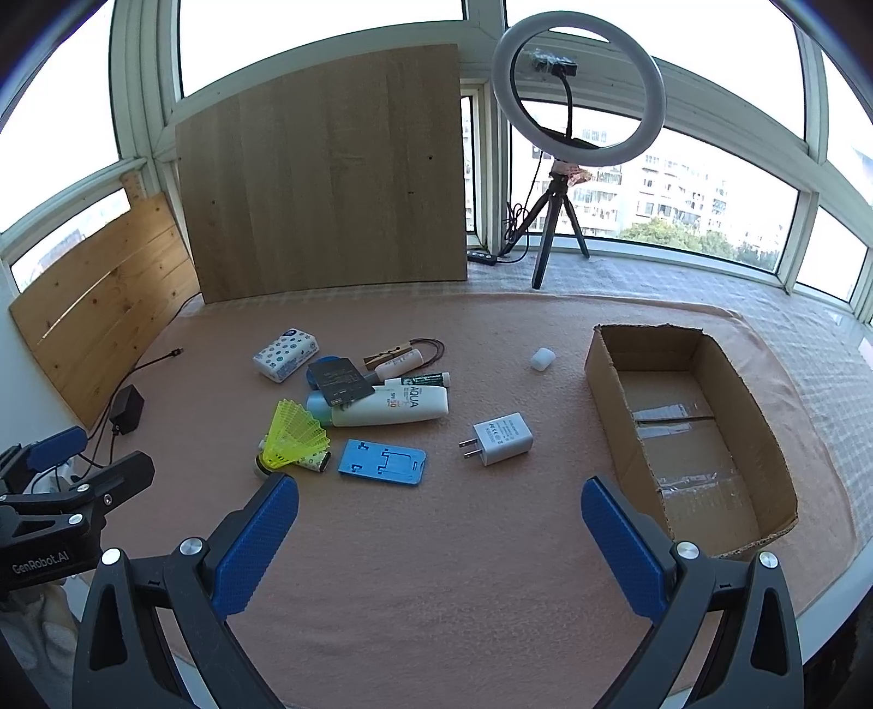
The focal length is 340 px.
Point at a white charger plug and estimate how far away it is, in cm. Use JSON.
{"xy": [500, 438], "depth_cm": 28.8}
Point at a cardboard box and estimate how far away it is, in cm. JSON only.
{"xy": [617, 415], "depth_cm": 26.9}
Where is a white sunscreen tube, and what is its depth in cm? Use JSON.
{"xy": [398, 408], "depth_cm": 32.0}
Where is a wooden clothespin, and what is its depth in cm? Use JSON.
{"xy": [388, 355], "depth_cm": 39.3}
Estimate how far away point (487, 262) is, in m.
0.581
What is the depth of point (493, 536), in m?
0.246
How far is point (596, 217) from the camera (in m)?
0.593
